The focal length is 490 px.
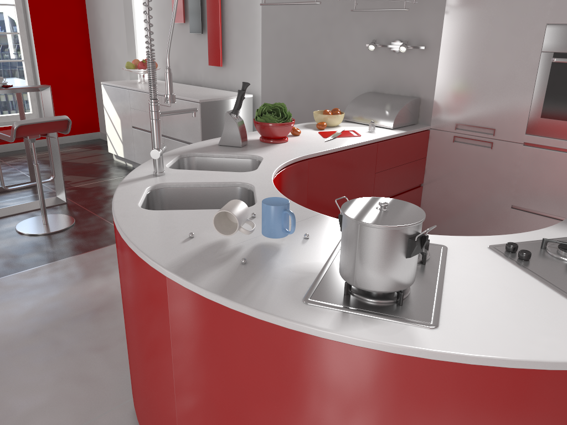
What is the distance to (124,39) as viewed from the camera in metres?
5.71

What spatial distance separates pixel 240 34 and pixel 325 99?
1.35 metres

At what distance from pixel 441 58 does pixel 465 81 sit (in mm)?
220

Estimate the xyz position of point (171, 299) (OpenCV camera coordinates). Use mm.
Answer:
(-289, 225, 1272)

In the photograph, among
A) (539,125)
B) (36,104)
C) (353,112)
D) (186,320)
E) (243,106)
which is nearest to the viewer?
(186,320)

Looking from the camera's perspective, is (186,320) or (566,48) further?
(566,48)

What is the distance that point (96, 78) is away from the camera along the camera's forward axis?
6.45 m

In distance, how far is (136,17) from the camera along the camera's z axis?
581 cm

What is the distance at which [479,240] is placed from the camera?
147cm

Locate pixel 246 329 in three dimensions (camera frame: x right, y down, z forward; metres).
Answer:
(-0.09, 0.27, 1.12)

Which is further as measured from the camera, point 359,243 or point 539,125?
point 539,125

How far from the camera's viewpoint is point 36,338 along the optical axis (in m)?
2.44

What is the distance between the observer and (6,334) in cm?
246

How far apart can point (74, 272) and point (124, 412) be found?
4.49 feet

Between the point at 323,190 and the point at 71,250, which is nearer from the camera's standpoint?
the point at 323,190

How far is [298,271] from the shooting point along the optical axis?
4.14 feet

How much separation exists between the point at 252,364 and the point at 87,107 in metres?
6.20

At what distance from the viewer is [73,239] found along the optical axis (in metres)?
3.56

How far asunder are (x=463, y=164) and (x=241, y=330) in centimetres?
245

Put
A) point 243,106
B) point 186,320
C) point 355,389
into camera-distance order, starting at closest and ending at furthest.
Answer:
point 355,389, point 186,320, point 243,106

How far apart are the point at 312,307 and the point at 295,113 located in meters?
3.15

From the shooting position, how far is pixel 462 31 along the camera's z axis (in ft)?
9.70

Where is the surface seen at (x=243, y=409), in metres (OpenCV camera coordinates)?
(-0.10, 0.48, 1.21)
